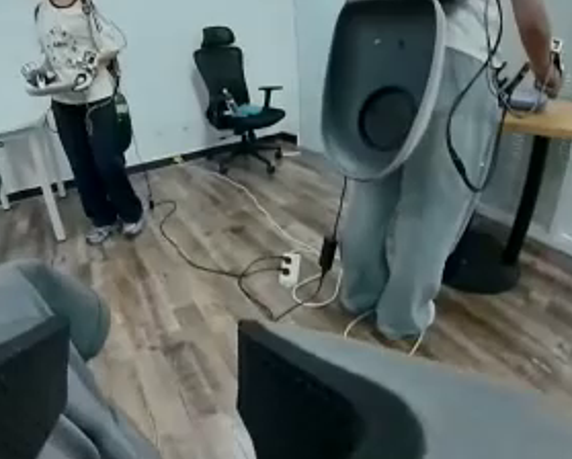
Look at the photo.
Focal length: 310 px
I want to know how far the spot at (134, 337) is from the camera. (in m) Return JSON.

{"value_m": 1.03}

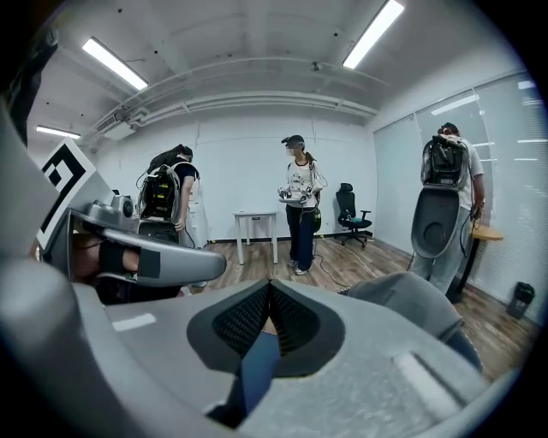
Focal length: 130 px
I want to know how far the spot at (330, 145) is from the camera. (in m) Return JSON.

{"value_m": 2.30}

